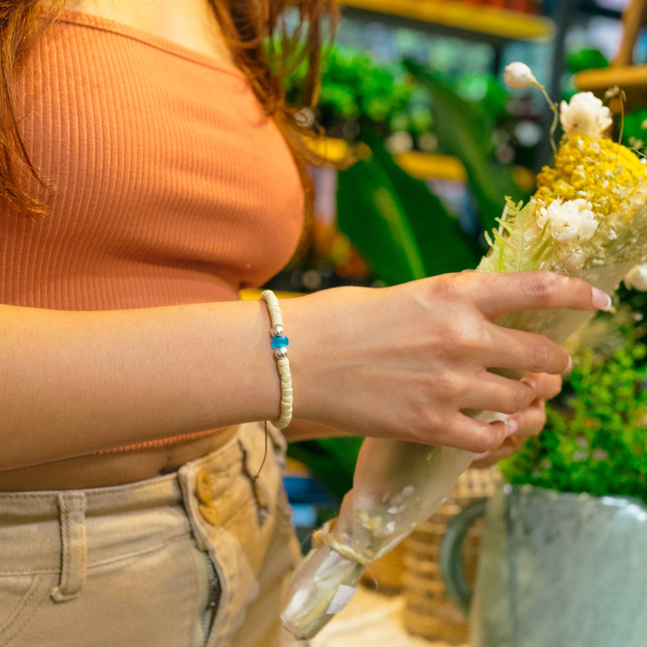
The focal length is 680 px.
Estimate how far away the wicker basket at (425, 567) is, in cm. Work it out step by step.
Edges: (469, 468), (431, 639)
Real span ≈ 35.5 cm
Apparent span = sqrt((469 - 431)^2 + (639 - 468)^2) = 175 px
Distance from the camera = focal length * real span / apparent span = 680 * 35.5 / 175 = 137.9 cm
